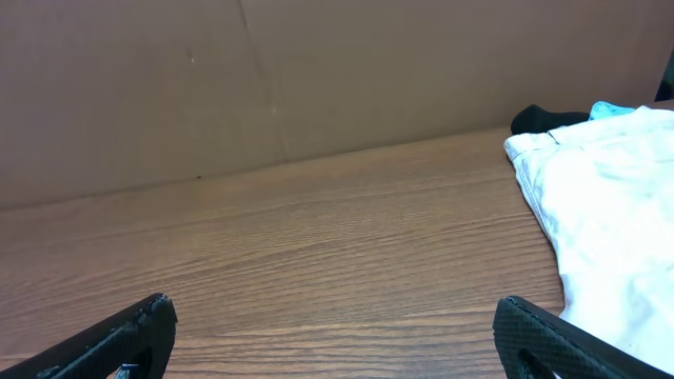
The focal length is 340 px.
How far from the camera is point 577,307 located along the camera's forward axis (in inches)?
10.22

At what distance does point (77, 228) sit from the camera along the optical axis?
0.586 m

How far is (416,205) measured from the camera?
1.462 feet

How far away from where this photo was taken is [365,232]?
0.419 meters

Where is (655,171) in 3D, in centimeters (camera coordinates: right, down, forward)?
(31.5, -1.7, 33.1)

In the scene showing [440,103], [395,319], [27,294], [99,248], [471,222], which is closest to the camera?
[395,319]

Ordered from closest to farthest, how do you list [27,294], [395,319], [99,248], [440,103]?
[395,319] → [27,294] → [99,248] → [440,103]

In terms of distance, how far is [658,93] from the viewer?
0.574 metres

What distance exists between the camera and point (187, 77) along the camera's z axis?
0.561 meters

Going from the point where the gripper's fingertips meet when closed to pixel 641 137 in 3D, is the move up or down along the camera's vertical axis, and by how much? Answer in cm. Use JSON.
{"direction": "up", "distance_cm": 9.1}

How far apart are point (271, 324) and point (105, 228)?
1.333 ft

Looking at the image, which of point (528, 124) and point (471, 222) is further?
point (528, 124)

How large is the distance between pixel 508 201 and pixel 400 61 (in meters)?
0.278

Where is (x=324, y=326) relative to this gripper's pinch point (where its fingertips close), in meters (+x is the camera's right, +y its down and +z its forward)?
(-0.008, 0.091, 0.215)

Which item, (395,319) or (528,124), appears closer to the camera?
(395,319)

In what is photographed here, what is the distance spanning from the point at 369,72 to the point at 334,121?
0.104m

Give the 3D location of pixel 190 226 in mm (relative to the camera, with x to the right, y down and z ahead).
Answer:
(-217, 59, 515)

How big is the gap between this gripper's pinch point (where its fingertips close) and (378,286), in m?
0.256

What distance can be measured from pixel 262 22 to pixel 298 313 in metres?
0.421

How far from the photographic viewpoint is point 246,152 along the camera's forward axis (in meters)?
0.642

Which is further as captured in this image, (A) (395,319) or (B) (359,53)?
(B) (359,53)

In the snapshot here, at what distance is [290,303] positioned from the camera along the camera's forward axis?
0.342 m

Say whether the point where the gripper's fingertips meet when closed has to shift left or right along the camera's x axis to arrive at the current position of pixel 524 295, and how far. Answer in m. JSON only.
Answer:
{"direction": "right", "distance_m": 0.167}

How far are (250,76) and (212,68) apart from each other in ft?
0.202

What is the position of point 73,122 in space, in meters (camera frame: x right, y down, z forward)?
(-0.470, -0.118, 0.609)

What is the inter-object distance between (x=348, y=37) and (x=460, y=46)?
0.178 m

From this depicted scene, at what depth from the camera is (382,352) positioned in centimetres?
27.7
